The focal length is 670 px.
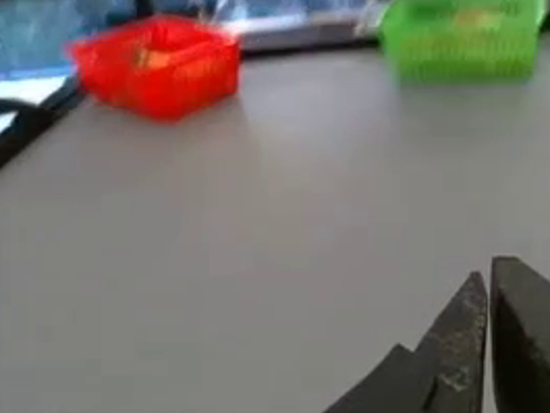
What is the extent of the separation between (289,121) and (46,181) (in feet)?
0.641

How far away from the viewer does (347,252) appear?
396mm

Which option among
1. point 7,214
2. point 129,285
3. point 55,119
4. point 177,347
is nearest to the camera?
point 177,347

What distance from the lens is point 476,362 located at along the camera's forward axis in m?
0.069

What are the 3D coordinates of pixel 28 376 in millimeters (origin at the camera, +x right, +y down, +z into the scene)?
(-117, 83, 361)

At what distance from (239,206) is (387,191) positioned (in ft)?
0.330

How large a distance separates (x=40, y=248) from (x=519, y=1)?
47.7cm

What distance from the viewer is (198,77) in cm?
63.7

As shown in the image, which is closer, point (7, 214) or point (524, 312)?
point (524, 312)

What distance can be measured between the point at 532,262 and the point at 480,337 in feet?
0.986

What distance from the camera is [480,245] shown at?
1.228 ft

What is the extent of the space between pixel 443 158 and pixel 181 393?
251 mm

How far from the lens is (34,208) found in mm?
526

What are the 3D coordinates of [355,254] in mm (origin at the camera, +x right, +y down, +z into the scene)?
(48, 28, 392)

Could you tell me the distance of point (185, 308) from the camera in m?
0.383

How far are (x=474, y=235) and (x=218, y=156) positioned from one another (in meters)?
0.236

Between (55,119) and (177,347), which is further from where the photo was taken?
(55,119)

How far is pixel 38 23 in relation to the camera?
140.41 inches

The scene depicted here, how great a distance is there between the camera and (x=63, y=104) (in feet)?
2.320

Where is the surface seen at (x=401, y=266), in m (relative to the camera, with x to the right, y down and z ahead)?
(0.072, 0.034, 0.373)

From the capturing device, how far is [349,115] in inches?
22.59

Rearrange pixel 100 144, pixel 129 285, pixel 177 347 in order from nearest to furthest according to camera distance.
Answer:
pixel 177 347 → pixel 129 285 → pixel 100 144
